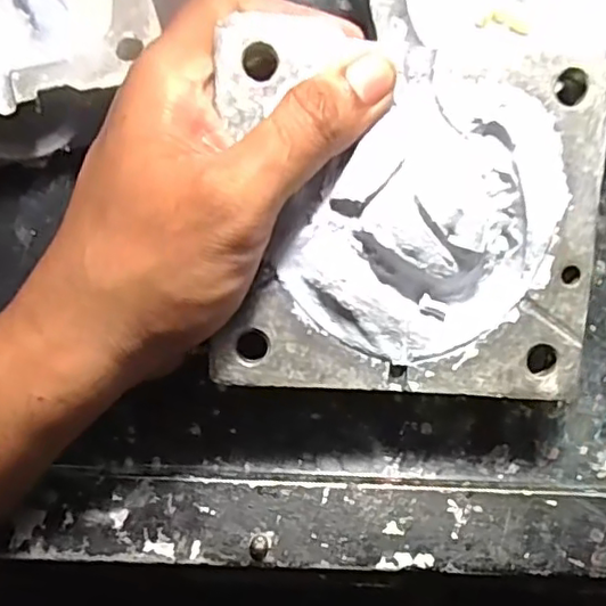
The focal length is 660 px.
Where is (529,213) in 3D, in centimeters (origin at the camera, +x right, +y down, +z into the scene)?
(7.4, -2.8, 22.1)

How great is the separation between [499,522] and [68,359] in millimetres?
163

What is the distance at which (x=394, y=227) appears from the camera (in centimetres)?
21.5

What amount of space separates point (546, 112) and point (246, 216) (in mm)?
105

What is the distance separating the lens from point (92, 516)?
0.802 ft

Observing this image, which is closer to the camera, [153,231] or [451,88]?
[153,231]

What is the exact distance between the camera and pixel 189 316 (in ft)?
0.668

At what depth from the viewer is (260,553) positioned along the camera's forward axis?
23.6cm

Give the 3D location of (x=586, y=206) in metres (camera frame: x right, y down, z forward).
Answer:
(0.095, -0.031, 0.226)

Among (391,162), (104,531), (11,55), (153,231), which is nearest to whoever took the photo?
(153,231)

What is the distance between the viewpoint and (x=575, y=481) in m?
0.246

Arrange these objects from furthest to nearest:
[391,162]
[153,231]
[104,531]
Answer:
[104,531]
[391,162]
[153,231]

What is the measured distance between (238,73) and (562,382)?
0.146m

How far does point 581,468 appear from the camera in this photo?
248 millimetres

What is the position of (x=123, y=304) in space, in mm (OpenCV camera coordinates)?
(-52, 2, 201)

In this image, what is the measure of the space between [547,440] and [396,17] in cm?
18.0

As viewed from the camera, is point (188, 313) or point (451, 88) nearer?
point (188, 313)

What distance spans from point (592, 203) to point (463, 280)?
4.9 centimetres

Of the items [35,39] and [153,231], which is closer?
[153,231]

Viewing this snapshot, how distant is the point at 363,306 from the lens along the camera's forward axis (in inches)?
8.59

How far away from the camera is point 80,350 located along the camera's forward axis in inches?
8.03

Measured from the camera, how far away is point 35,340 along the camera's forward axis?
20.4 cm

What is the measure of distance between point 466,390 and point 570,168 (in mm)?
80
